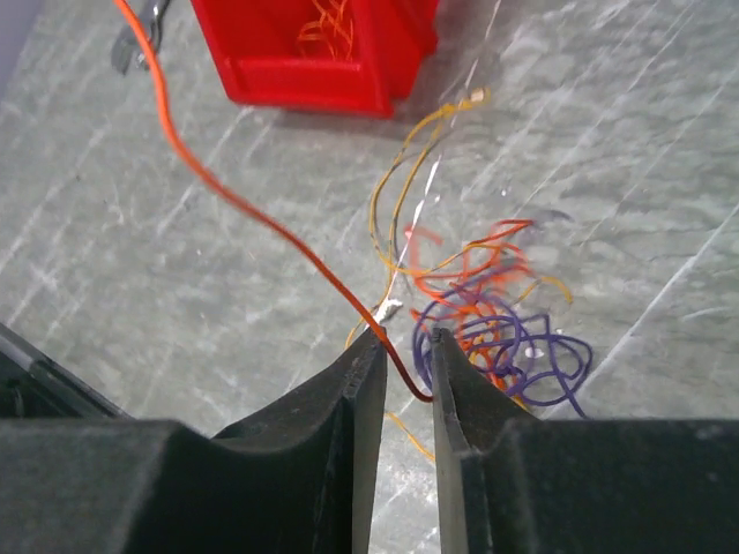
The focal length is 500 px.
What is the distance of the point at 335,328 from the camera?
284 millimetres

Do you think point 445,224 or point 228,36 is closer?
point 445,224

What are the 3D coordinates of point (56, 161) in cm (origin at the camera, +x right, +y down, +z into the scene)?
(-27.4, -10.2, 47.0)

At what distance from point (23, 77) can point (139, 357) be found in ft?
1.180

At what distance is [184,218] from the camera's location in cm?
36.8

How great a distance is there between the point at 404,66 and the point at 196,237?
0.182 m

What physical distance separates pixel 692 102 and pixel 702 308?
9.6 centimetres

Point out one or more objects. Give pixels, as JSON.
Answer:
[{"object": "cables", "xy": [493, 328]}, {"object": "orange strand", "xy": [239, 202]}]

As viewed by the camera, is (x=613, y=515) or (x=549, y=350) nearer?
(x=613, y=515)

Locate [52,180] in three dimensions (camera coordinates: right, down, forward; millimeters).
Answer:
(-273, -84, 464)

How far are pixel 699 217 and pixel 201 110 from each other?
1.107 feet

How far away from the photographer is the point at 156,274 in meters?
0.369

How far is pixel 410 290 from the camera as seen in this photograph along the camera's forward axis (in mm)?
265

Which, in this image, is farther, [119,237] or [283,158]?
[119,237]

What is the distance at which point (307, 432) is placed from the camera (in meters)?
0.073

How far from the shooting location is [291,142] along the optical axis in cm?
33.1

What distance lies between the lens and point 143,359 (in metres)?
0.356

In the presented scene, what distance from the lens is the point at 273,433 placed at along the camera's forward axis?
0.073 m
